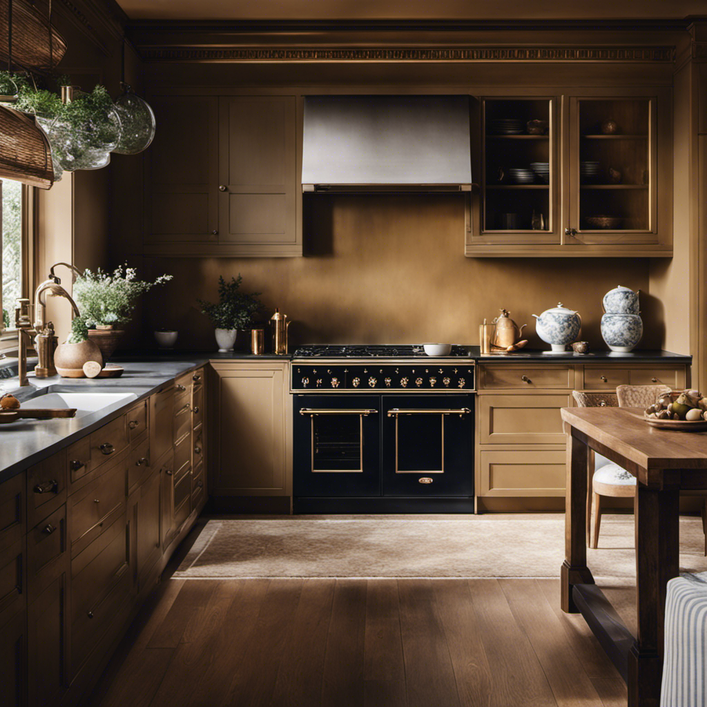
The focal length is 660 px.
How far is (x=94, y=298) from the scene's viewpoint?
137 inches

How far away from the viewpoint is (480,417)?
13.1ft

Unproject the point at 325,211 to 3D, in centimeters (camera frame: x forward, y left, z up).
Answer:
(455, 19, 98)

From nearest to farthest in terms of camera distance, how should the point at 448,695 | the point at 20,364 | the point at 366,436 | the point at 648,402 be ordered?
the point at 448,695
the point at 20,364
the point at 648,402
the point at 366,436

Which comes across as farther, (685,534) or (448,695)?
(685,534)

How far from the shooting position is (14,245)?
3.39 m

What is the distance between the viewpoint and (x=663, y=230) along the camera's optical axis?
4.24 m

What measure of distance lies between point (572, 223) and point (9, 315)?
334 cm

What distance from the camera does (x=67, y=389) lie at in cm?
273

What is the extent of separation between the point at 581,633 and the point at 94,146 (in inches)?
101

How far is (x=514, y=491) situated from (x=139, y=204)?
2.98 meters

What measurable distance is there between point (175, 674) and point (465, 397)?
233 cm

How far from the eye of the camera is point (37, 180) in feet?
6.53

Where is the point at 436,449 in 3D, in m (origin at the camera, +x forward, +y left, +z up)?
(3.99, -0.50, -0.58)

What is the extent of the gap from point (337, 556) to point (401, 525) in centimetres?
61

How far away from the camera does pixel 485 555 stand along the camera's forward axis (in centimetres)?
334

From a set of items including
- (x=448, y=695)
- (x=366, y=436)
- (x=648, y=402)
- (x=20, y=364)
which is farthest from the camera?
(x=366, y=436)

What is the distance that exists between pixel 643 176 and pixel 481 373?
1.73 metres

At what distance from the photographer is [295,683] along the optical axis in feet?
7.12

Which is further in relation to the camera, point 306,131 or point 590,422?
point 306,131

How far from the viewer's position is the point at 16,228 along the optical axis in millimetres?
3400

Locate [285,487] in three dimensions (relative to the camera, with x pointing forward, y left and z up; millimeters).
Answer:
(4020, 413, -811)
